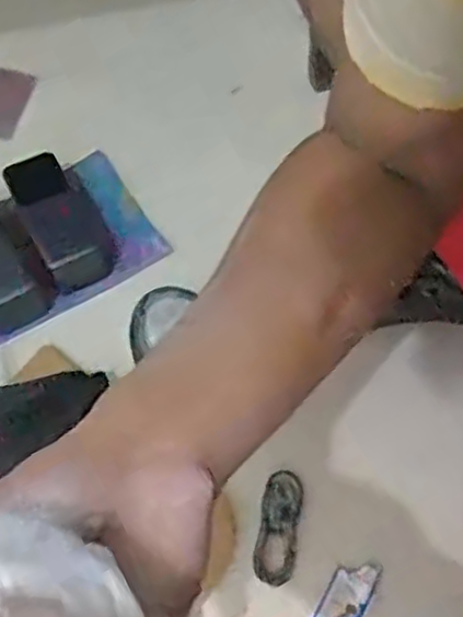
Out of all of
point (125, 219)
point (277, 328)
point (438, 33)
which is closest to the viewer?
point (438, 33)

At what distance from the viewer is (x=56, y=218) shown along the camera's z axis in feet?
2.43

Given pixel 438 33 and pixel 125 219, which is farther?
pixel 125 219

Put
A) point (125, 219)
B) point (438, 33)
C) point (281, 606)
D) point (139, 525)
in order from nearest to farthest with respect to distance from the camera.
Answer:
1. point (139, 525)
2. point (438, 33)
3. point (281, 606)
4. point (125, 219)

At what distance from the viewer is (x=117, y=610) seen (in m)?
0.23

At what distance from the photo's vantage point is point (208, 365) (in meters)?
0.33

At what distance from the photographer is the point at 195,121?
87.0 cm

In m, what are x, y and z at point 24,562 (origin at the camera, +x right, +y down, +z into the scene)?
(-0.065, 0.080, 0.239)

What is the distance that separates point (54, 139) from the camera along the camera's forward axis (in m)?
0.85

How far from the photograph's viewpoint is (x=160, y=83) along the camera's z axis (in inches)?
34.65

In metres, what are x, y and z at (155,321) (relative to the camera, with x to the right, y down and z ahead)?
(-0.059, 0.010, 0.598)

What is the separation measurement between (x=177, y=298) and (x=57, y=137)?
0.34 m

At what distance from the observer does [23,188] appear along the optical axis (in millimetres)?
748

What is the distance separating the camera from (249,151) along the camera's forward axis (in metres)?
0.86

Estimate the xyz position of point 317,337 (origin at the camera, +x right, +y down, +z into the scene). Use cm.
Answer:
(4.1, 1.4, 35.9)

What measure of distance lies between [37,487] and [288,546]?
37.7cm

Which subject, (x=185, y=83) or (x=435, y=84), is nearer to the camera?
(x=435, y=84)

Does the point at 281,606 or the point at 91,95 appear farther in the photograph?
the point at 91,95

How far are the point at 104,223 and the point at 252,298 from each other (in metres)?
0.43

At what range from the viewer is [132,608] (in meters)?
0.24

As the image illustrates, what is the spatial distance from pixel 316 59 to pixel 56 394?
0.47 metres

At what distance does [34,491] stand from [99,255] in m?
0.49

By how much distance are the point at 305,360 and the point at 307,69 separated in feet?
1.96
